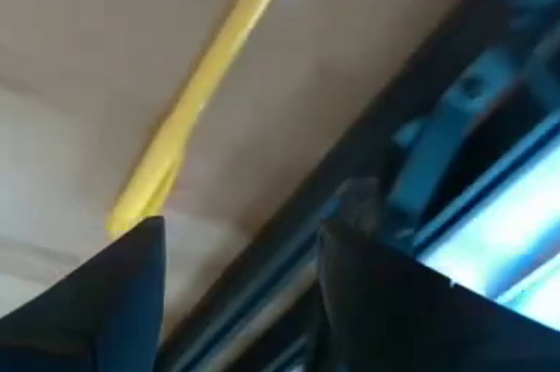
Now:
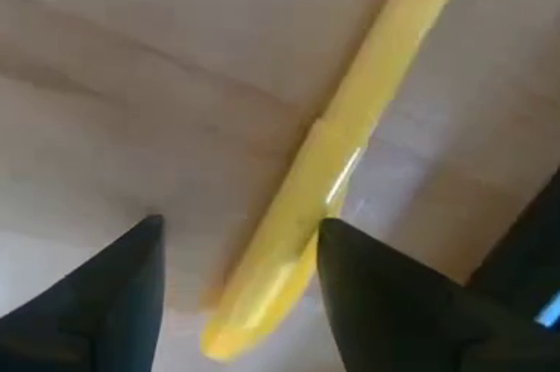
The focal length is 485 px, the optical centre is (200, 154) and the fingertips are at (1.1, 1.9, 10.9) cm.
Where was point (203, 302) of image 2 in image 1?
[106, 210]
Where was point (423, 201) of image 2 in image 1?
[234, 166]
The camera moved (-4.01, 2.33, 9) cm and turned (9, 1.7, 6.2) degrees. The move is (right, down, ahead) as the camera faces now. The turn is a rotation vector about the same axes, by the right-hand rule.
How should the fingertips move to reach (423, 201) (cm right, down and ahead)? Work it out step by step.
Same point in image 1: (234, 166)
Lens distortion: small
Corrected for the turn = (234, 166) rotated by (-9, -1.7, -6.2) degrees = (225, 240)
Shift in x = 225 - 423 = -198 px
Pixels from centre = 225 - 200 = 25 px
Depth = (focal length × move right - pixels from centre × move ahead) / shift = (485 × (-4.01) - 25 × 9) / (-198) = (-1944.85 - 225) / (-198) = -2169.85 / (-198) = 11.0 cm
Right of the camera = (x - centre x) × depth / focal length = (423 - 200) × 11.0 / 485 = 5.1 cm
Down from the camera = (y - centre y) × depth / focal length = (201 - 154) × 11.0 / 485 = 1.1 cm
From the fingertips = (right, down, depth) - fingertips = (5.1, 1.1, 11.0) - (1.1, 1.9, 10.9) = (4.0, -0.8, 0.1) cm
Between the fingers? maybe
